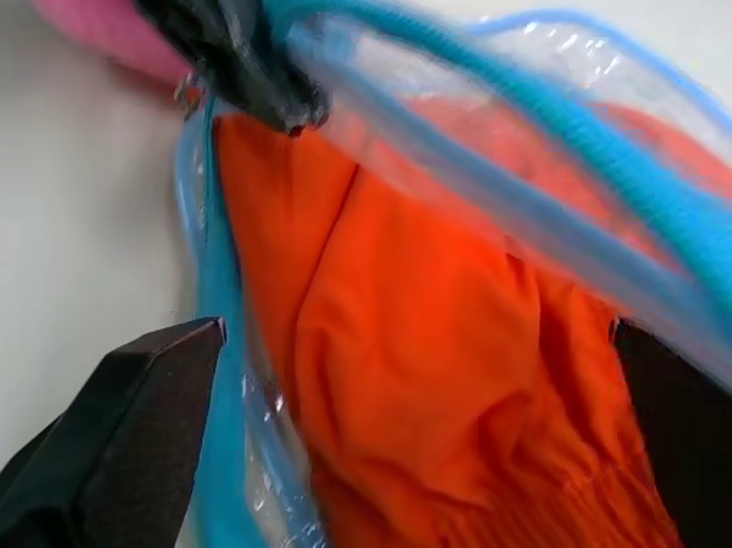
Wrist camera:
nearer to lens (pixel 266,472 / pixel 270,66)	Pixel 270,66.
straight-line distance pixel 270,66 to pixel 482,498	3.7 inches.
depth of pixel 330,326	5.1 inches.
estimated depth of pixel 323,547	4.9 inches.
distance camera to pixel 482,498	4.6 inches.
d(pixel 266,472, pixel 396,521)	1.3 inches.
